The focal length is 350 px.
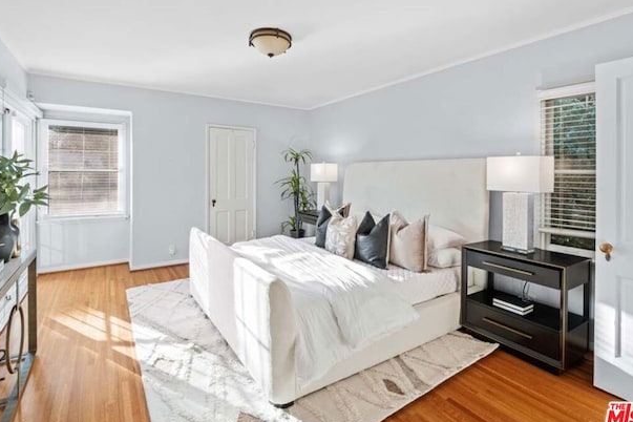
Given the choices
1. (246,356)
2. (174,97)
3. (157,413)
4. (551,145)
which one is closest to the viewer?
(157,413)

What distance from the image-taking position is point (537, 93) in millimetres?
2935

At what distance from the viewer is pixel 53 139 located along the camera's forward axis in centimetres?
488

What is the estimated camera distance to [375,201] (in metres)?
4.34

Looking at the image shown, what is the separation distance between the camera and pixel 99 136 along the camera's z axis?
17.0 feet

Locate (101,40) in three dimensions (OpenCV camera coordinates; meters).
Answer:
(-1.89, -1.50, 3.13)

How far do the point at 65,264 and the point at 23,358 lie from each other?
2.85 m

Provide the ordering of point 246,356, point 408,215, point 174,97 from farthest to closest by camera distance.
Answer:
1. point 174,97
2. point 408,215
3. point 246,356

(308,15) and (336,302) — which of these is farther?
(308,15)

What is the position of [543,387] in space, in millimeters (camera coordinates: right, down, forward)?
(1461, 1139, 2243)

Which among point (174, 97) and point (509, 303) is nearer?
point (509, 303)

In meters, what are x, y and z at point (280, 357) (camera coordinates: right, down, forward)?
(-0.20, 0.83, 1.98)

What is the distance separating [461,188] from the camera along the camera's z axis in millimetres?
3362

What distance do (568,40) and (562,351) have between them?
2357 millimetres

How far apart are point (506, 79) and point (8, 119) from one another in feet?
15.4

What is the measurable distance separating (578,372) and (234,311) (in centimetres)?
242

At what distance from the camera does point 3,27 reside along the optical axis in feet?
9.53

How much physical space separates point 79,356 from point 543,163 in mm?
3703

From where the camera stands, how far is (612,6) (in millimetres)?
2420

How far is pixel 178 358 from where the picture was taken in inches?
101

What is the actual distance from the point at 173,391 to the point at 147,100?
13.1 ft

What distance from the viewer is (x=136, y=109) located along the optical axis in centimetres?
477

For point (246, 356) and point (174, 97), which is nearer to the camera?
point (246, 356)
